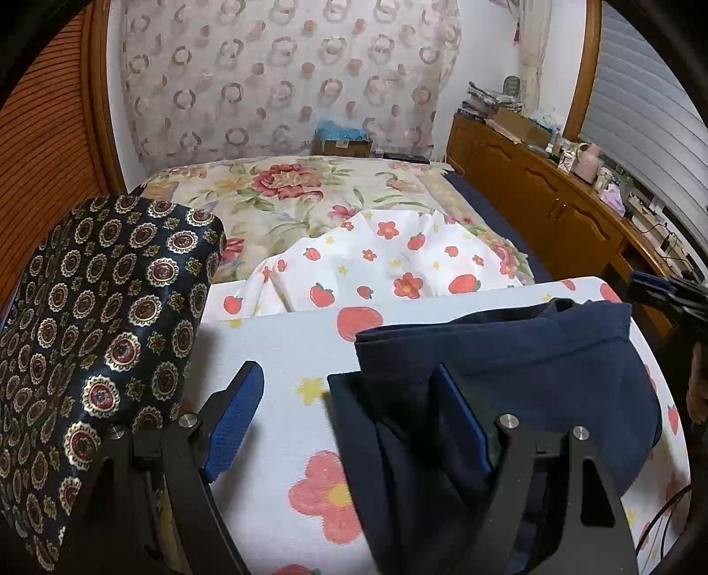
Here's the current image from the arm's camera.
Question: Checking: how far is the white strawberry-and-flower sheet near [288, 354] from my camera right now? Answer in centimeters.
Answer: 16.6 cm

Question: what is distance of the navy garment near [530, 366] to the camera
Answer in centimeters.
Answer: 10.7 cm

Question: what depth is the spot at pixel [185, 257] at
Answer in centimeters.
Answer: 10.4 cm

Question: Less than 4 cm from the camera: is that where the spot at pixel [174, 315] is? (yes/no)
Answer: no

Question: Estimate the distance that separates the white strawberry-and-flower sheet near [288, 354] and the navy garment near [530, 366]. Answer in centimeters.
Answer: 13.8 cm

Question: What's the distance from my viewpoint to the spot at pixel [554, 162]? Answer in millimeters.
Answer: 1046 mm

